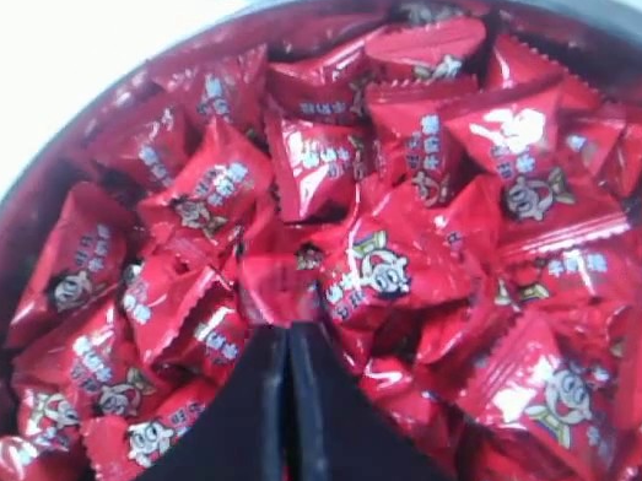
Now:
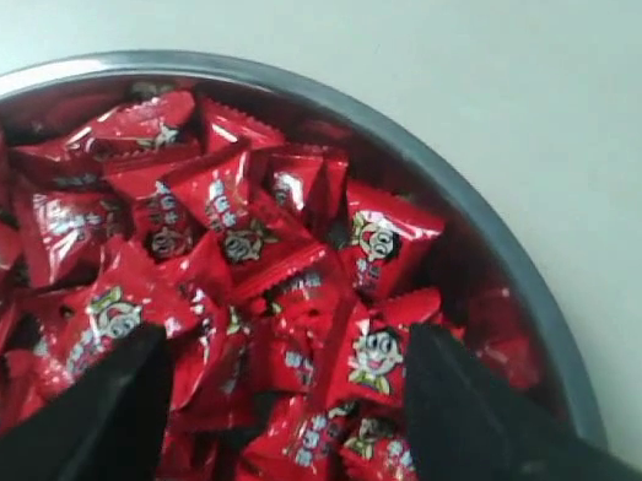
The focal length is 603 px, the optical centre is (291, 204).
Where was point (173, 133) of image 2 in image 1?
[456, 64]
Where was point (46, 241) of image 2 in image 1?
[296, 171]
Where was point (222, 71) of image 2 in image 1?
out of view
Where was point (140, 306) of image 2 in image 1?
[405, 258]
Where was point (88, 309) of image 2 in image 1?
[350, 251]
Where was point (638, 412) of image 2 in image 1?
out of view
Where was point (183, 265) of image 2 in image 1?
[438, 219]
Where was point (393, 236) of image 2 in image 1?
out of view
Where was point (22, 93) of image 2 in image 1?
[292, 4]
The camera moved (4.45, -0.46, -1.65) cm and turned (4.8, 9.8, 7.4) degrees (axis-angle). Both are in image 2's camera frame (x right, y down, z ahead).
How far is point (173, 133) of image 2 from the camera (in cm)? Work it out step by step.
Match in image 1: (456, 64)
Lens distortion: small
Without the rotation = (456, 64) rotated by (-4.8, -9.8, -7.4) degrees = (332, 107)
Disparity in x = 332 − 173 = 159 px
Pixels from centre = 332 − 291 = 41 px
Depth = (focal length × move right − pixels from centre × move ahead) ÷ disparity = (603 × 4.45 − 41 × (-1.65)) ÷ 159 = (2683.35 − (-67.65)) ÷ 159 = 2751 ÷ 159 = 17.3 cm
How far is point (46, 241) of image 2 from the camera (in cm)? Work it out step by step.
Match in image 1: (296, 171)
Lens distortion: small
Without the rotation = (296, 171) rotated by (-4.8, -9.8, -7.4) degrees = (191, 228)
Disparity in x = 191 − 46 = 145 px
Pixels from centre = 191 − 291 = -100 px
Depth = (focal length × move right − pixels from centre × move ahead) ÷ disparity = (603 × 4.45 − (-100) × (-1.65)) ÷ 145 = (2683.35 − 165) ÷ 145 = 2518.35 ÷ 145 = 17.4 cm
